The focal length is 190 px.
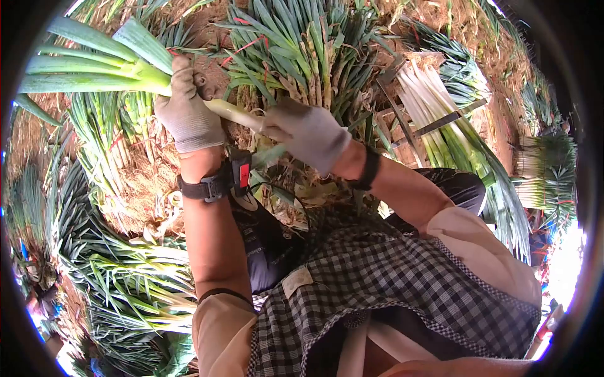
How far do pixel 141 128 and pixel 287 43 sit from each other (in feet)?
2.230

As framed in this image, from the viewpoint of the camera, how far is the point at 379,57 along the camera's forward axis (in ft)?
2.784

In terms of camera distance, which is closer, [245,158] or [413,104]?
[245,158]

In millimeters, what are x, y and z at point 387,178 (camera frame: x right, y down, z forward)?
(132, -14, 260)

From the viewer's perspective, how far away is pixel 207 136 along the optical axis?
207 millimetres

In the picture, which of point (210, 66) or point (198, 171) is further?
point (210, 66)

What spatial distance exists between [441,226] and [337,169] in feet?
0.576

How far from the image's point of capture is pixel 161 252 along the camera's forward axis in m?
0.679

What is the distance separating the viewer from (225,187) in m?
0.261

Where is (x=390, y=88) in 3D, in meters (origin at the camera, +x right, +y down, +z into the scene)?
(0.364, -0.389, 0.615)

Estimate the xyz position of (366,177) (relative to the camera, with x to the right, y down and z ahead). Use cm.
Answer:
(9.8, -1.4, 25.9)

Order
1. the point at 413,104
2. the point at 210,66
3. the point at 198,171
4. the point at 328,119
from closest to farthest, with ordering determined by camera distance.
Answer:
the point at 198,171 < the point at 328,119 < the point at 413,104 < the point at 210,66

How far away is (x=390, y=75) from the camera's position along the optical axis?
598 mm

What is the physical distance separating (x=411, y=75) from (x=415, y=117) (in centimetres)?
16.4

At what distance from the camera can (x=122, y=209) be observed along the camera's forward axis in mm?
582

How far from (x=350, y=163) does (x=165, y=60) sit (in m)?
0.272

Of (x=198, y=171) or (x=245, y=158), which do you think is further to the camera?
(x=245, y=158)

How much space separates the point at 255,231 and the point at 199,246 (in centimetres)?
12.3

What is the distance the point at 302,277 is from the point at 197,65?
1050mm

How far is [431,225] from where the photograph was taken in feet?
0.779

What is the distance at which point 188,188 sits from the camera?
0.222m

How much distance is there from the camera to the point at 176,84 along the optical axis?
0.166 meters

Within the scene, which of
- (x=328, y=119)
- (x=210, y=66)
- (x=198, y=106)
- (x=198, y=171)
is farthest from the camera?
(x=210, y=66)
